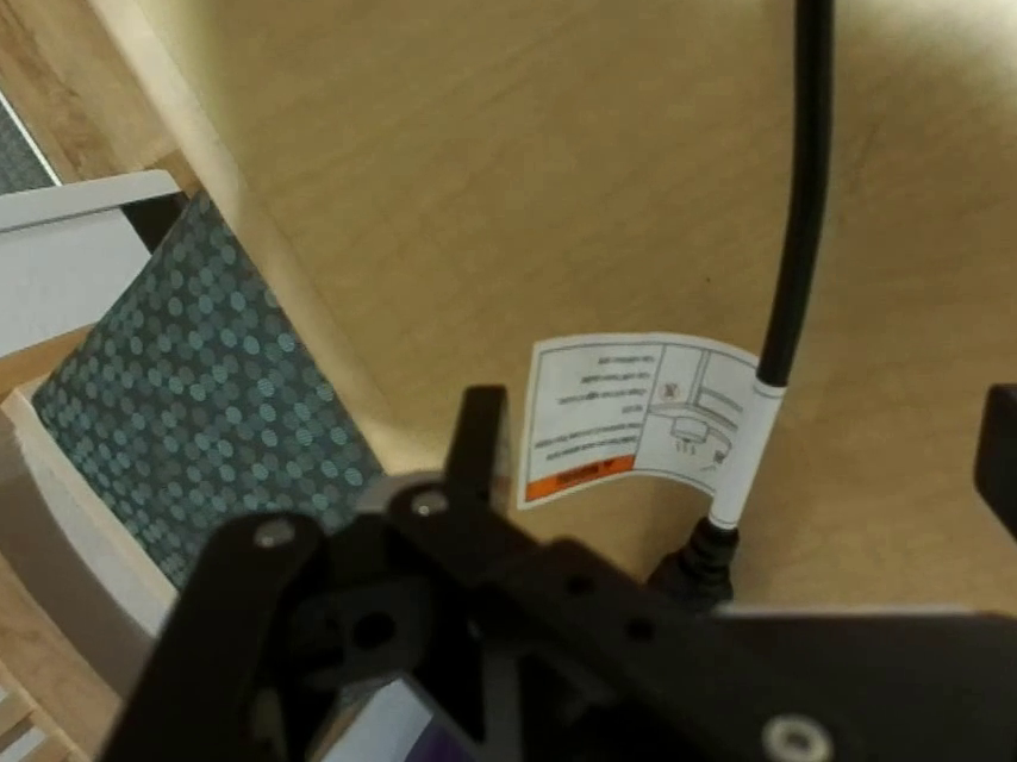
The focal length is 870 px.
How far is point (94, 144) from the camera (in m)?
1.17
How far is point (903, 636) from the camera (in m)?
0.09
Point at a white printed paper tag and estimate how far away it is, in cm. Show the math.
Location: (636, 394)
Edges: (526, 422), (741, 417)
Size in pixels = sqrt((741 - 526)**2 + (422 - 417)**2) = 215 px
Real size ~ 6.1 cm
Depth = focal length * real size / size in pixels = 870 * 6.1 / 215 = 24.7 cm
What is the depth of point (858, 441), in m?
0.23
